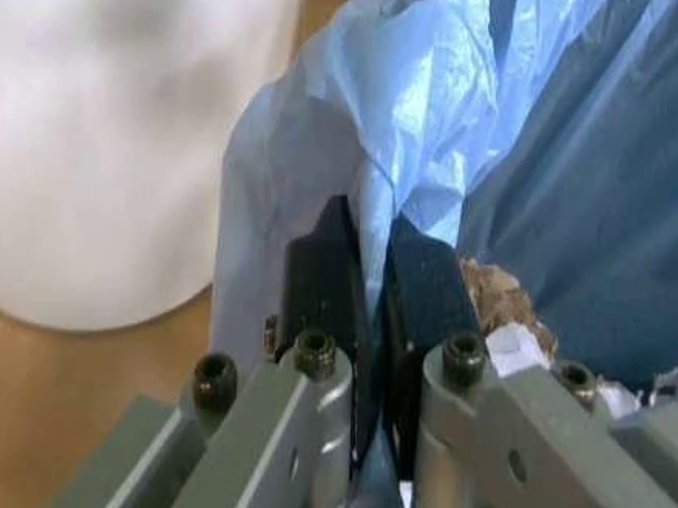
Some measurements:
the big white planter located at [59, 87] depth value (millimetres) = 261
foreground pick, pixel [638, 304] vs pixel [644, 57] = pixel [644, 57]
pixel [323, 11] depth value (millimetres) = 716
range to pixel [521, 50] (millimetres) = 150
pixel [305, 199] distance to camera (millimetres) = 136
range pixel [521, 50] to the big white planter located at [59, 87] (millimetres) = 235
